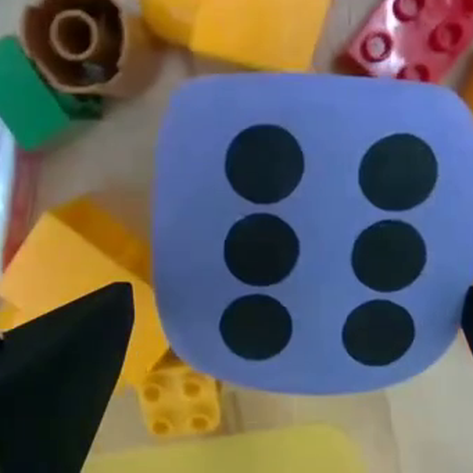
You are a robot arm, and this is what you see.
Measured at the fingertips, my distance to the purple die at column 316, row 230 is 0.019 meters.
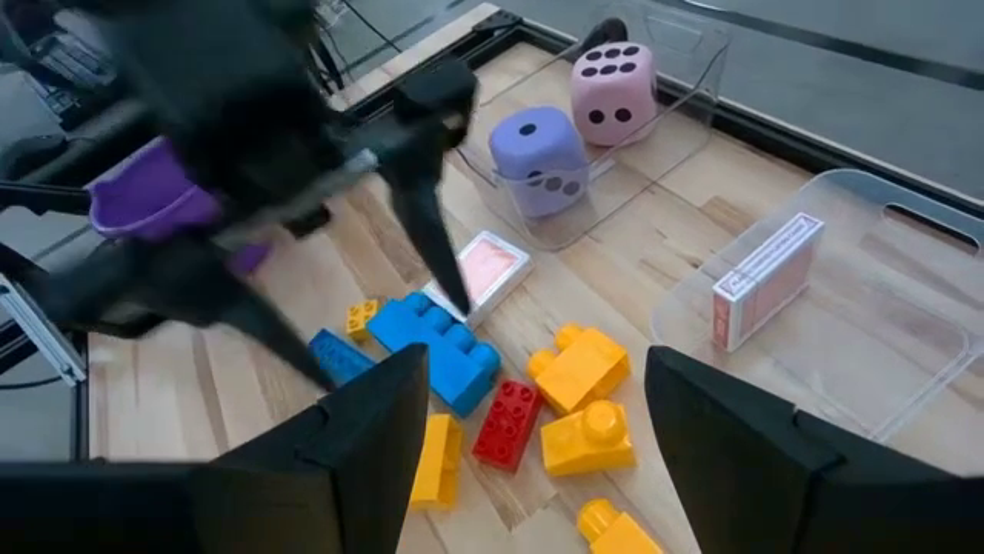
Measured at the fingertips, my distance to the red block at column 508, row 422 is 0.287 meters.
